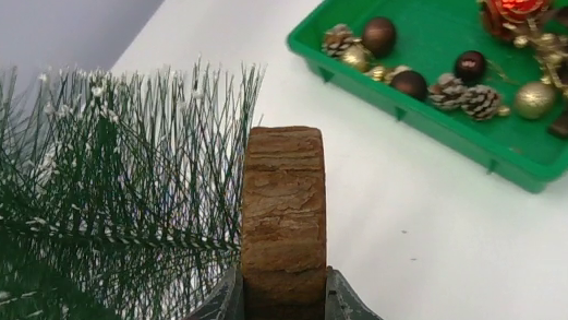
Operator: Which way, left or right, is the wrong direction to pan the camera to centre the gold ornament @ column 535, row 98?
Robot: left
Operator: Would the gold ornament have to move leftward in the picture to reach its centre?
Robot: yes
